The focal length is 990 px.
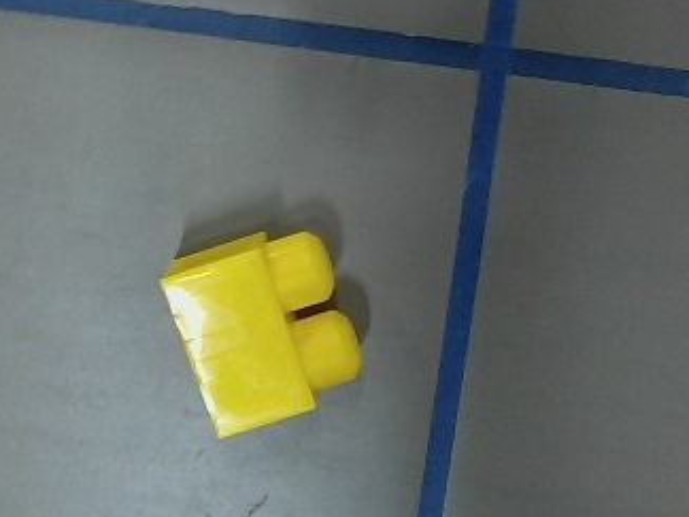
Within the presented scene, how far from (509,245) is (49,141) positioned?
0.169 metres

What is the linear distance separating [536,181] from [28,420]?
0.681ft

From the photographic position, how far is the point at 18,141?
349 mm

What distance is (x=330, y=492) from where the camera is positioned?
38.4cm

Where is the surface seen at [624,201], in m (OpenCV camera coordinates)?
(0.102, -0.021, 0.357)

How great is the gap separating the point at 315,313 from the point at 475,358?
2.47 inches

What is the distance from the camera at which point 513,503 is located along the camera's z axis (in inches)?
15.21

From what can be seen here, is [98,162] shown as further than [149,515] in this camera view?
No

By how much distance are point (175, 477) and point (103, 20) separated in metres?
0.172

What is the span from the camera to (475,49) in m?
0.343

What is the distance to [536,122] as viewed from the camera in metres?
0.349

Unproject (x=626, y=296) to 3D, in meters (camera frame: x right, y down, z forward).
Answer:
(0.104, 0.014, 0.366)

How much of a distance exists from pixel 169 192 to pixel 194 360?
6.0 cm

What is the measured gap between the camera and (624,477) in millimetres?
385

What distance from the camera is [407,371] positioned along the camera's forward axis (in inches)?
14.63

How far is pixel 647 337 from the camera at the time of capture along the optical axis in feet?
1.215

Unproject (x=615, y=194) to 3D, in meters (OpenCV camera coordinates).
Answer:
(0.099, -0.023, 0.356)

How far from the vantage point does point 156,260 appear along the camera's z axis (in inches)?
14.18

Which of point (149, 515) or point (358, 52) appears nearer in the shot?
point (358, 52)

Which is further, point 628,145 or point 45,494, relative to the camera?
point 45,494

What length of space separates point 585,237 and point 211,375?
0.470ft
